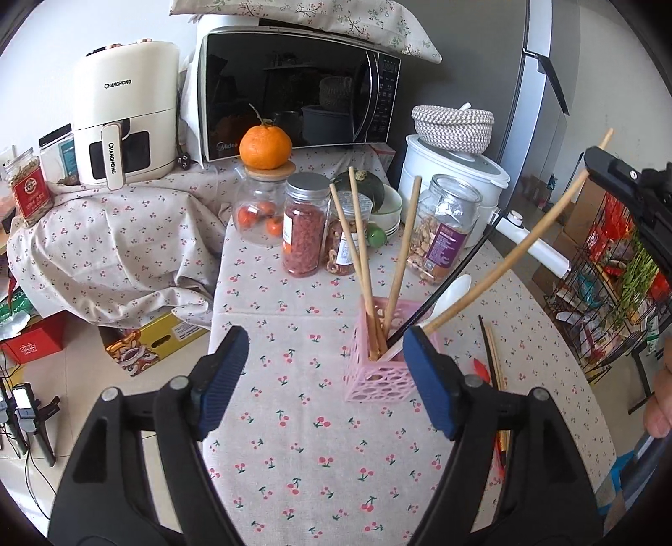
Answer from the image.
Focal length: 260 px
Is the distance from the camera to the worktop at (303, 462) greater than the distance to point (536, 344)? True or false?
false
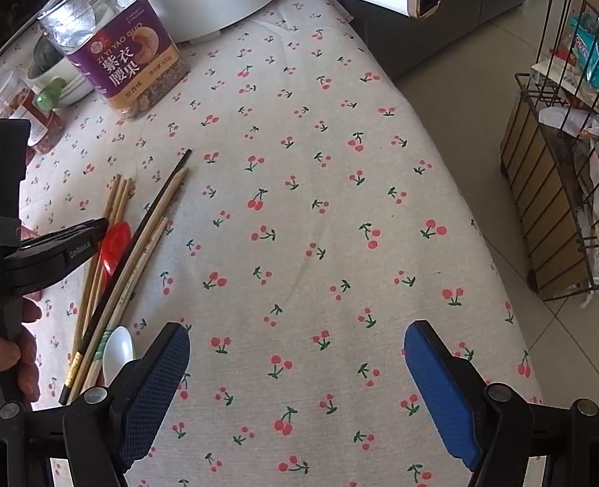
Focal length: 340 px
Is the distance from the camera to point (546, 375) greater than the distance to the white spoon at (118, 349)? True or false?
true
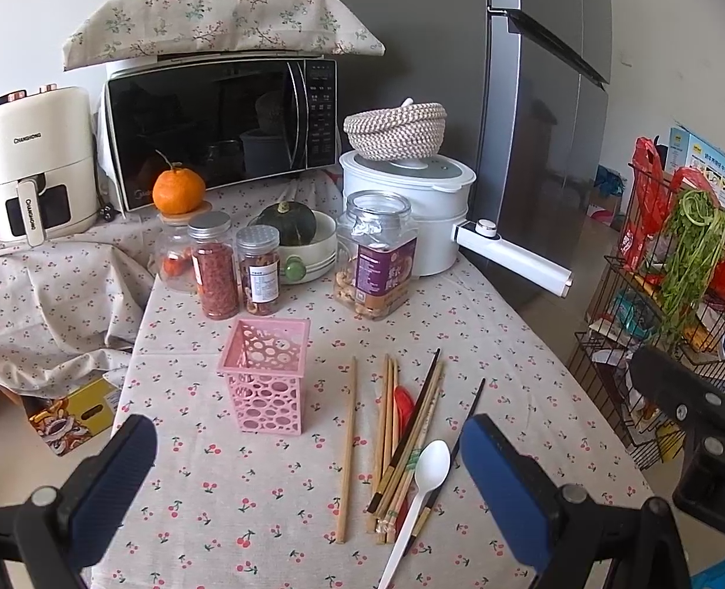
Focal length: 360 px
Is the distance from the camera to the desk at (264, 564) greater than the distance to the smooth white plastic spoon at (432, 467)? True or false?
false
